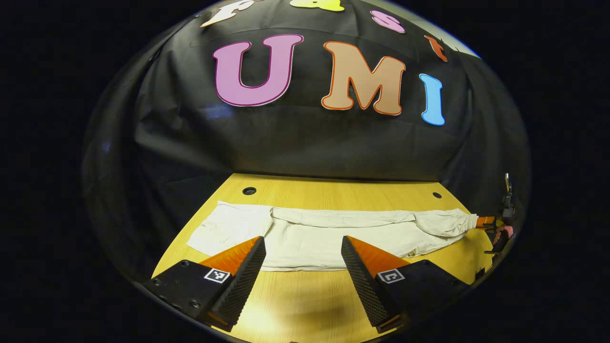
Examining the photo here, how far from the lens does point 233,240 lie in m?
0.27

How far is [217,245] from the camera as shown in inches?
9.74

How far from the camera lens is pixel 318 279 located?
0.20 metres

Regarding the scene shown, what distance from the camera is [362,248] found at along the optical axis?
0.10 m

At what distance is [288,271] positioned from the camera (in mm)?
216

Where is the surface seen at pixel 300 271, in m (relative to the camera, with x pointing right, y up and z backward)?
(-0.007, -0.195, -0.219)

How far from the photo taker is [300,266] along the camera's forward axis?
22.5 centimetres

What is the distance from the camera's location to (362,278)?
2.88 inches

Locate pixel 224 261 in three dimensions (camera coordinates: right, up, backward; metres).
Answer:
(-0.059, -0.073, -0.083)

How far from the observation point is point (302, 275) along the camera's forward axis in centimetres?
20.9

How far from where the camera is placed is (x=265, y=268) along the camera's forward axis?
215 mm
